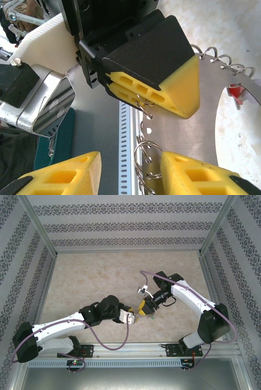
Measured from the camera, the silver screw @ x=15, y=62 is nine centimetres away.
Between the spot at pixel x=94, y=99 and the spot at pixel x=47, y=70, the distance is forty-six centimetres.
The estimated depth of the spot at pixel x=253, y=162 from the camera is twenty-one centimetres.
